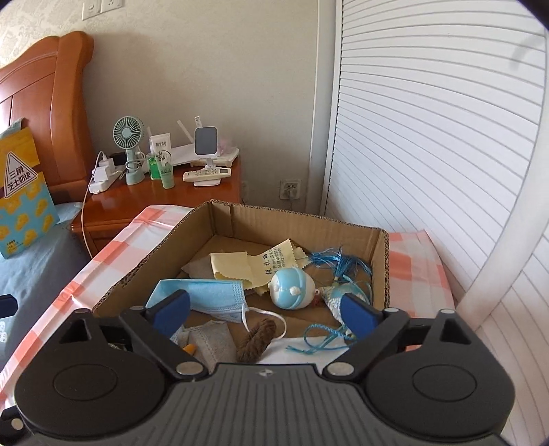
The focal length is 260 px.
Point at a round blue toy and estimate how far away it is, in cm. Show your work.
Location: (290, 285)
Opposite edges: (270, 293), (314, 283)
Size in pixels = sqrt((314 - 270)^2 + (293 - 283)^2) = 45 px
Real size ≈ 4.7 cm
Depth = focal length * real size / size in pixels = 260 * 4.7 / 45 = 27.2 cm
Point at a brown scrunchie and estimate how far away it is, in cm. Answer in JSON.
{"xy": [260, 336], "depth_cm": 22.2}
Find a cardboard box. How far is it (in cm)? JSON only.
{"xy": [216, 226], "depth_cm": 38.4}
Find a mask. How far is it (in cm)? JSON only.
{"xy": [222, 299], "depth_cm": 24.7}
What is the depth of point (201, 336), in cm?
23.2
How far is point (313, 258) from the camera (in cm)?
34.5
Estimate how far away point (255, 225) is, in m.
0.36
